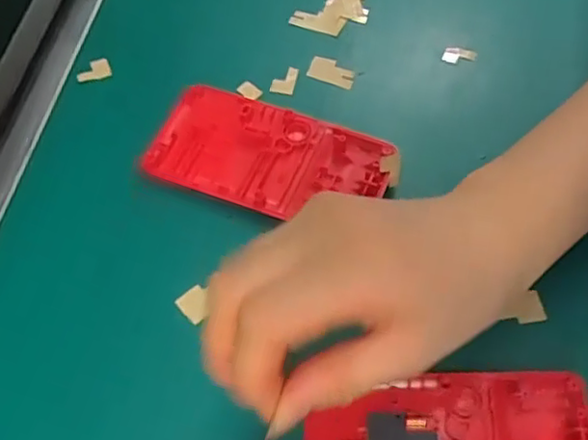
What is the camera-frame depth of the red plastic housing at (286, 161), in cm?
32.9
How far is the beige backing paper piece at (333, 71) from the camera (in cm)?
36.3
